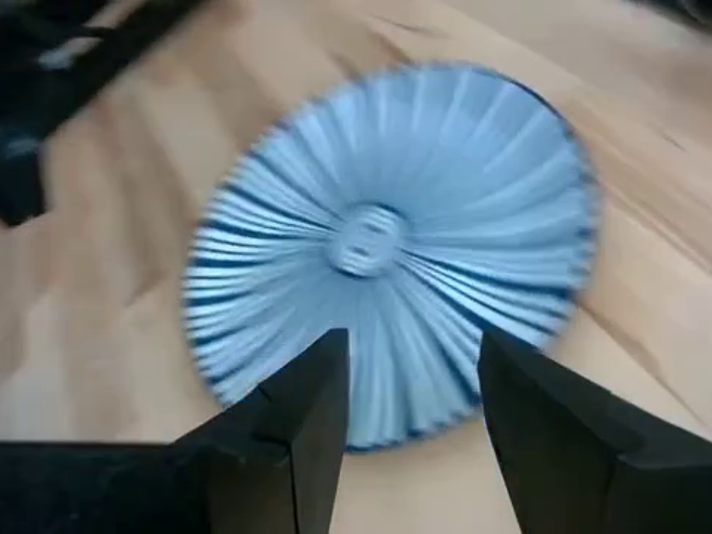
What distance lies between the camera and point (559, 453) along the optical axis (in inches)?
2.64

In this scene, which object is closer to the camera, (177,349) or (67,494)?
(67,494)

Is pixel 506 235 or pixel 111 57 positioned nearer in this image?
pixel 506 235

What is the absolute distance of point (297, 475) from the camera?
2.52 inches

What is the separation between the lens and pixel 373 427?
20.9cm

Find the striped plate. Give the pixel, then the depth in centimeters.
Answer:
(390, 252), 25.4 centimeters

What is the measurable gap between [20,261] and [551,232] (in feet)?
1.491

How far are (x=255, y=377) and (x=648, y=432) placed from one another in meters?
0.208

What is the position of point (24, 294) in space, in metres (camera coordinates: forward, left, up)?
(0.406, 0.282, -0.023)

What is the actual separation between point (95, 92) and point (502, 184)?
494mm

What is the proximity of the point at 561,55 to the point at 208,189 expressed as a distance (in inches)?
10.00

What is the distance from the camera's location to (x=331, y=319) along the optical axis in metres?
0.247

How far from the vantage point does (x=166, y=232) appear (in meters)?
0.360

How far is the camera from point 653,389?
0.587 ft

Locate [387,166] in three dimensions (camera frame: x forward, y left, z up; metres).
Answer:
(0.280, -0.018, 0.058)

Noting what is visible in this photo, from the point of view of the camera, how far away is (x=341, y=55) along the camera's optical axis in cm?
37.1

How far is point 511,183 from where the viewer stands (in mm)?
242

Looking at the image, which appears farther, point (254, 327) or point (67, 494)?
point (254, 327)
